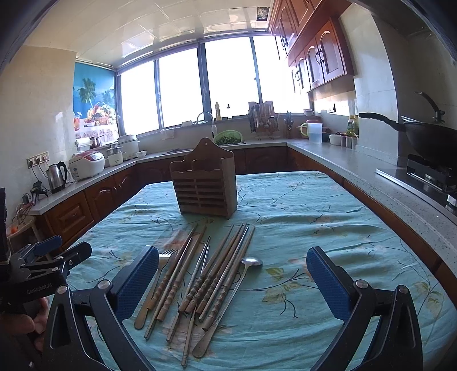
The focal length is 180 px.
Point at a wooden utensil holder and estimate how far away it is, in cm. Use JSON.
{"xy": [203, 179], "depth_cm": 38.3}
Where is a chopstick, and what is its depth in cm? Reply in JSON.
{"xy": [213, 314], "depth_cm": 17.1}
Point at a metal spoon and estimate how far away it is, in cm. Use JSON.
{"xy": [250, 262], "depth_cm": 25.6}
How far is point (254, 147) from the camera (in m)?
1.386
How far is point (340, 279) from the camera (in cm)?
6.5
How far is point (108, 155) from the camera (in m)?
1.439
